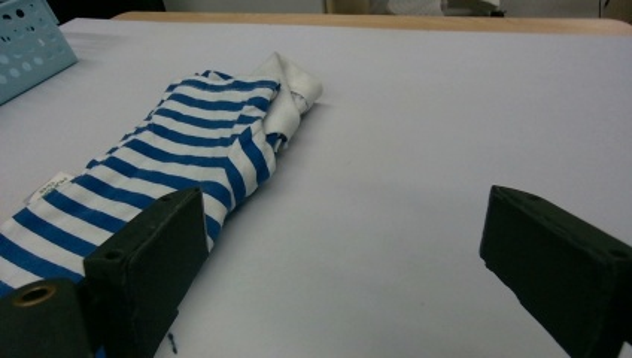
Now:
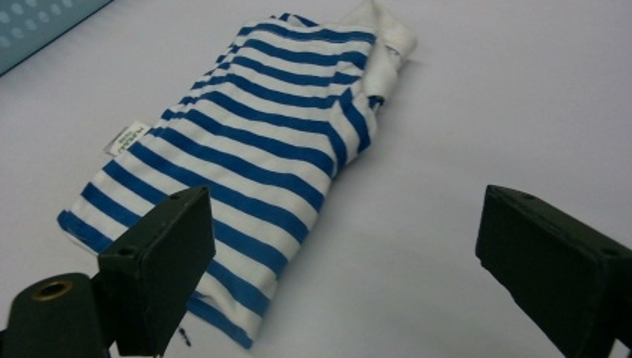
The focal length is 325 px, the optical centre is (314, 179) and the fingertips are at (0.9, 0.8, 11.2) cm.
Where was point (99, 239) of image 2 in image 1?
out of view
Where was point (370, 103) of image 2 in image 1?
[268, 139]
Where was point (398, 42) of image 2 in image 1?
[303, 88]
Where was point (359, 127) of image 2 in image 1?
[256, 159]
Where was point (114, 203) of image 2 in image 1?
[20, 249]
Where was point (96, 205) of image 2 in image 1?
[1, 252]
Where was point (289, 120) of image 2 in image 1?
[197, 159]
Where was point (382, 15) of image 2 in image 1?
[288, 67]
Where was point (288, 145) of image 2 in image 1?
[192, 180]
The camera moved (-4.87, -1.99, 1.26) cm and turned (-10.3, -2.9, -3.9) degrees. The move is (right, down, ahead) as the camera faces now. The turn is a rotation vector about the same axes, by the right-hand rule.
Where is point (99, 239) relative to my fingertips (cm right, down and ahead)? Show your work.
Same point in image 1: out of view, so can't triangulate
Estimated depth ≈ 18.2 cm
Right of the camera ≈ -12.2 cm
Down from the camera ≈ 3.4 cm
Offset = (right, down, depth) − fingertips = (-12.2, 3.4, 18.2) − (0.9, 0.8, 11.2) = (-13.1, 2.6, 7.0) cm
Between the fingers? no
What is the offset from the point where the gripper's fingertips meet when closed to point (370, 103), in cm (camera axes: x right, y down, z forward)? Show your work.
Same point in image 1: (268, 139)
Lens distortion: small
Without the rotation = (268, 139) rotated by (10.3, 2.9, 3.9) degrees = (288, 75)
Disparity in x = 288 − 370 = -82 px
Pixels from centre = 288 − 314 = -26 px
Depth = (focal length × move right − pixels from centre × move ahead) ÷ disparity = (325 × (-4.87) − (-26) × 1.26) ÷ (-82) = (-1582.75 − (-32.76)) ÷ (-82) = -1549.99 ÷ (-82) = 18.9 cm
Right of the camera = (x − centre x) × depth ÷ focal length = (370 − 314) × 18.9 ÷ 325 = 3.3 cm
Down from the camera = (y − centre y) × depth ÷ focal length = (103 − 179) × 18.9 ÷ 325 = -4.4 cm
Offset = (right, down, depth) − fingertips = (3.3, -4.4, 18.9) − (0.9, 0.8, 11.2) = (2.4, -5.2, 7.7) cm
Between the fingers? no
